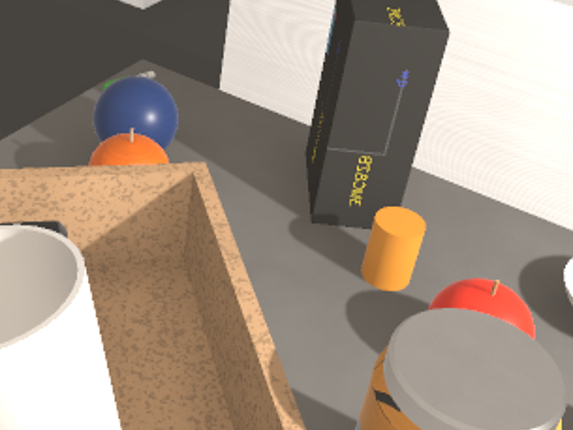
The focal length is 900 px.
Question: Depth estimate for the cylinder located at x=393, y=248, please. Round it.
Answer: 0.60 metres

Question: Camera-to-point at x=166, y=374 range? Round it.
Answer: 0.52 metres

Question: Of the point at x=241, y=363 and the point at x=401, y=136, which one is farther from the camera?
Answer: The point at x=401, y=136

Question: How much extra depth does the point at x=201, y=113 have over the point at x=389, y=215? Round it.
Answer: 0.16 metres

Question: Work out how far the point at x=245, y=331 is from the camera's viewpoint. Round it.
Answer: 0.47 metres

Question: Where along the depth axis is the point at x=303, y=29, counting from the camera? Round it.
Answer: 0.96 metres

